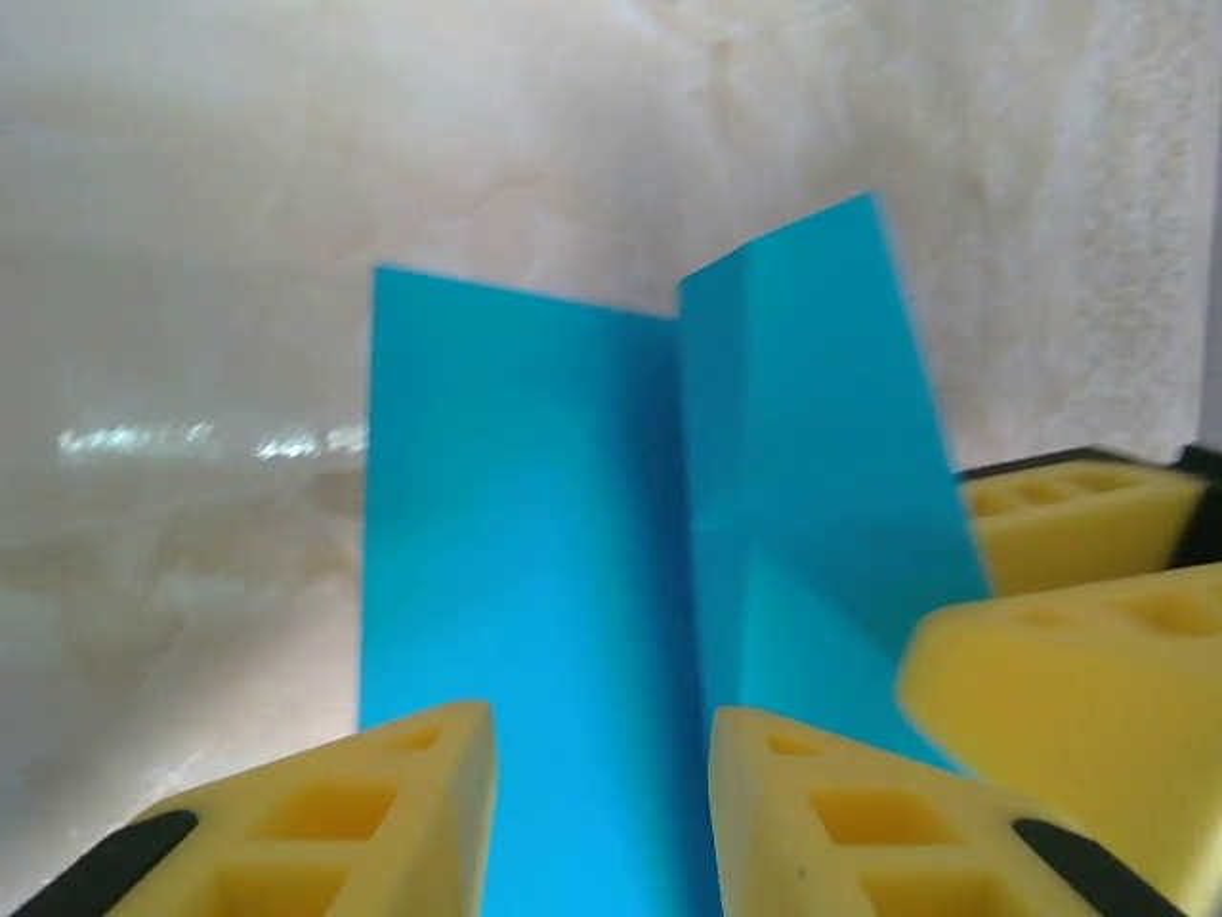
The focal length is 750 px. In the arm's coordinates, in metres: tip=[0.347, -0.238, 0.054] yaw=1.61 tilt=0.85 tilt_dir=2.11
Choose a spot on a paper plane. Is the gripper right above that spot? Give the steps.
Paper plane: pixel (556, 595)
Spot straight below the gripper: (429, 659)
Gap right in the image ≈ 0.027 m
Gap up in the image ≈ 0.006 m
Image right, in the arm's axes = (cos(yaw), sin(yaw)) = (cos(1.61), sin(1.61)) = (-0.039, 0.999)
Image up, in the arm's axes = (-sin(yaw), cos(yaw)) = (-0.999, -0.039)
Move = gap right × image right + gap up × image up = 0.027 × (-0.039, 0.999) + 0.006 × (-0.999, -0.039) = (-0.007, 0.027) m
New position = tip + move = (0.347, -0.238) + (-0.007, 0.027) = (0.340, -0.211) m
Distance to move = √((-0.007)² + 0.027²) = 0.028 m
Lined up (within 0.02 m)? 0.028 ≥ 0.02, so no
